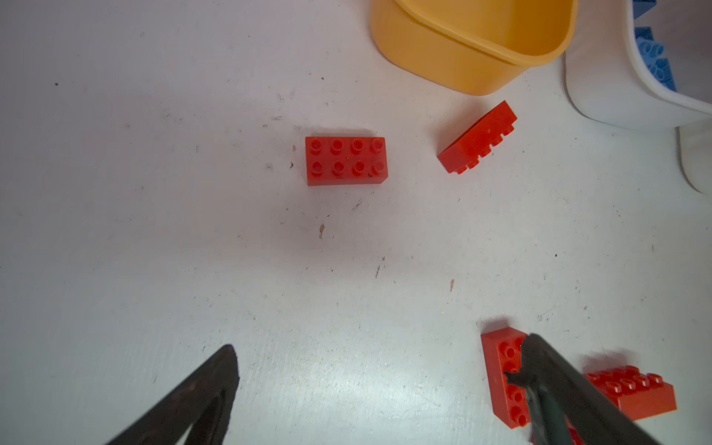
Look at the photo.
- What 3D move, in the hand's own frame, puts the fingertips on the yellow-orange container at (468, 43)?
(A) 8.1 centimetres left, 11.2 centimetres up, 14.7 centimetres forward
(B) 8.1 centimetres left, 11.2 centimetres down, 14.7 centimetres forward
(C) 8.1 centimetres right, 11.2 centimetres up, 14.7 centimetres forward
(D) 8.1 centimetres right, 11.2 centimetres down, 14.7 centimetres forward
- C
- How far above or below the gripper's pointing line is the red lego at (342, 160) in the wrist camera image?
(A) 3.9 centimetres up
(B) 3.9 centimetres down
- A
- I need to center on the studs-up red brick at (500, 342). Shift left or right?
(A) left
(B) right
- B
- How far does the hand have to reach forward to get level with the studs-up red brick at (500, 342)?
(A) 61.7 centimetres
(B) 31.0 centimetres
(C) 7.8 centimetres
(D) 15.6 centimetres
- C
